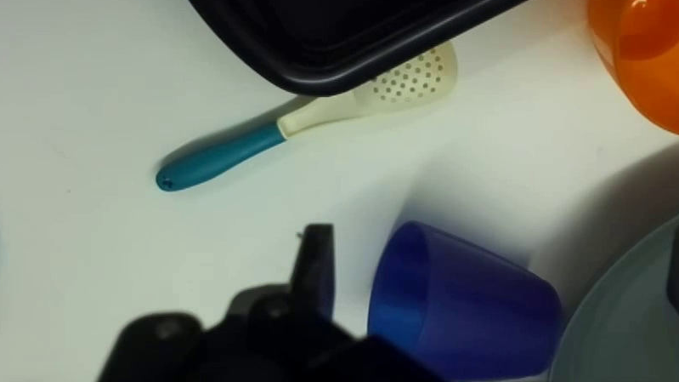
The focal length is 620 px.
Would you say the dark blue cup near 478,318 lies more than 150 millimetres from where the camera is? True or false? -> true
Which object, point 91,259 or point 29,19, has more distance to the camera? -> point 91,259
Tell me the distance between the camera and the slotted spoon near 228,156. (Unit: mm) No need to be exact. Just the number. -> 312
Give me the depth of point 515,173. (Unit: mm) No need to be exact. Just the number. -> 319
